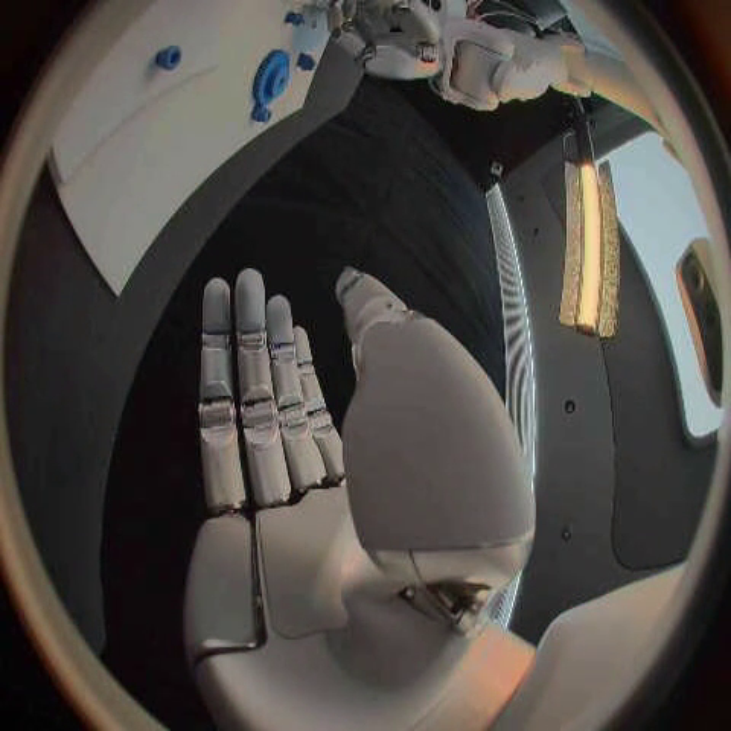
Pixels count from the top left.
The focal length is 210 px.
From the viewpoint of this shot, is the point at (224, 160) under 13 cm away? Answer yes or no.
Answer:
no
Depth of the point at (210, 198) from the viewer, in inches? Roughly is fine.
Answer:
8 in
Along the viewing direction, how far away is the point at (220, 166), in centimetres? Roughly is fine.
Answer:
17 cm
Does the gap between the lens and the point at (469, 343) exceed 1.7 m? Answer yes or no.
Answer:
no
